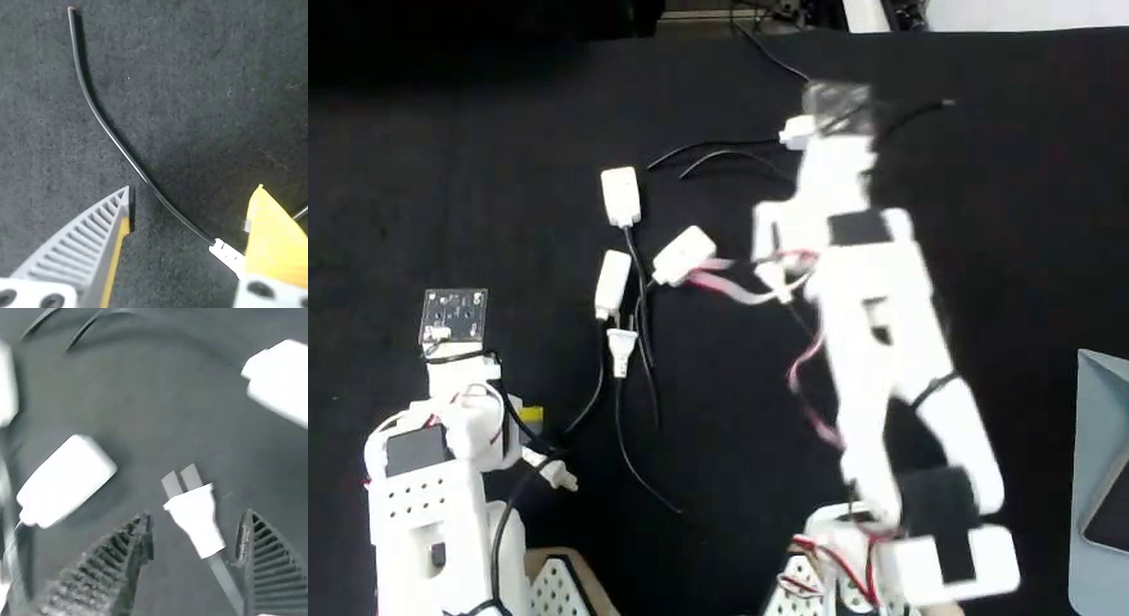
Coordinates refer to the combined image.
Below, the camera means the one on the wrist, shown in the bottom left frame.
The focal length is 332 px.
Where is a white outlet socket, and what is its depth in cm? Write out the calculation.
Pixel: (66, 480)
Endpoints: (41, 465), (80, 505)
Apparent size = √((80 − 41)² + (505 − 465)²) = 56 px
Physical size ≈ 3.2 cm
Distance from the camera = focal length × physical size ÷ apparent size = 332 × 3.2 ÷ 56 = 19.0 cm
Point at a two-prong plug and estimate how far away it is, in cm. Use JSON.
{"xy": [196, 513], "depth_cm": 19.0}
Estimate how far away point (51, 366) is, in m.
0.212
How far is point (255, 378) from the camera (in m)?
0.189
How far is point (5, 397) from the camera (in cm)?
20.6
